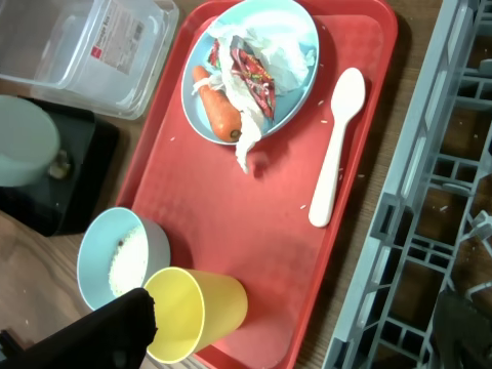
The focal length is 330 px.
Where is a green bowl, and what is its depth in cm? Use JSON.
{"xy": [9, 138], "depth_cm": 39.8}
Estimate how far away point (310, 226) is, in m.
0.329
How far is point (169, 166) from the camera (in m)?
0.428
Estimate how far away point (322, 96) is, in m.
0.354
